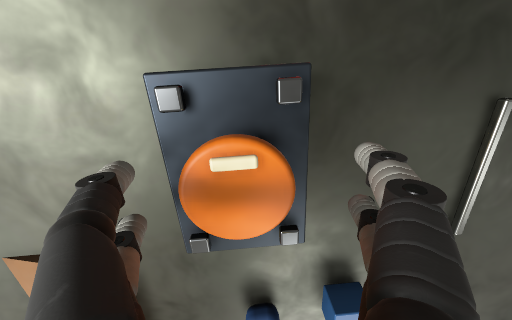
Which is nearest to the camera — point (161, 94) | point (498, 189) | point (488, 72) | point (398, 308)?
point (398, 308)

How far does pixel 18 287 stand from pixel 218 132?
13.34 inches

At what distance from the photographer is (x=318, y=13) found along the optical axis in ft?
0.548

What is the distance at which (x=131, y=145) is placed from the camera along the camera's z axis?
19.9 cm

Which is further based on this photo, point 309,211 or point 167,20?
point 309,211

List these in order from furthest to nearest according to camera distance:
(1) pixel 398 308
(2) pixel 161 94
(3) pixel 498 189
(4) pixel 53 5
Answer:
1. (3) pixel 498 189
2. (4) pixel 53 5
3. (2) pixel 161 94
4. (1) pixel 398 308

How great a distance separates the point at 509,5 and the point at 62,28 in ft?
1.163

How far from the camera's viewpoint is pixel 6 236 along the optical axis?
0.229 m

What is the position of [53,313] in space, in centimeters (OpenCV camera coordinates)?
(-3.9, 2.9, 4.0)

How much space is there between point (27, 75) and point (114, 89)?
0.066 metres

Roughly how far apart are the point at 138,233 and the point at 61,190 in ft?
0.505

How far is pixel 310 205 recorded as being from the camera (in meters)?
0.237

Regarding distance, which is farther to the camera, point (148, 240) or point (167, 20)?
point (148, 240)

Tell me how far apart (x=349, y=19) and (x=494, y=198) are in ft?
0.885

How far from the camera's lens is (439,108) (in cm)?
20.2

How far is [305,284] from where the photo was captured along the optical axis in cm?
28.6

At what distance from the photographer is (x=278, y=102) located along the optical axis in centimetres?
12.5

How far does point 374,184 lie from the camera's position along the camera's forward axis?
0.092 m

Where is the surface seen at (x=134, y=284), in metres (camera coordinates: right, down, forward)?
(-0.054, 0.056, 0.095)

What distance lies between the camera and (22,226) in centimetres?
22.6

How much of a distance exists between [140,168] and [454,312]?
0.227 meters

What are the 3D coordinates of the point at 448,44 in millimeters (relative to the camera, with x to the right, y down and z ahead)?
(164, -99, 181)

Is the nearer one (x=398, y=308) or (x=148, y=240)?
(x=398, y=308)
